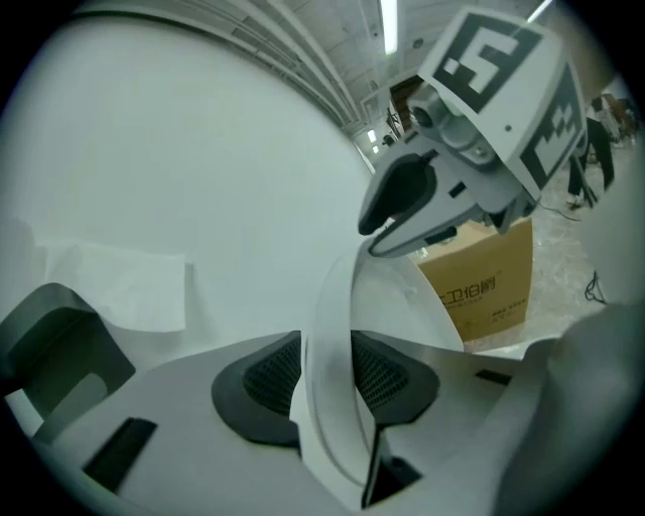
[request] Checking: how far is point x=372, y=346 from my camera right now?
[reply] 71 mm.
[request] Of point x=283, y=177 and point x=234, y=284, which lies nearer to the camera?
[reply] Point x=234, y=284.
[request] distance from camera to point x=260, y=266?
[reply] 283 mm.
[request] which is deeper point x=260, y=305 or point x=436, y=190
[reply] Point x=260, y=305.
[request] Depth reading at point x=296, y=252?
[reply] 378 mm.
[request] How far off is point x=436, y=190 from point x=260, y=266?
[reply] 289 mm.
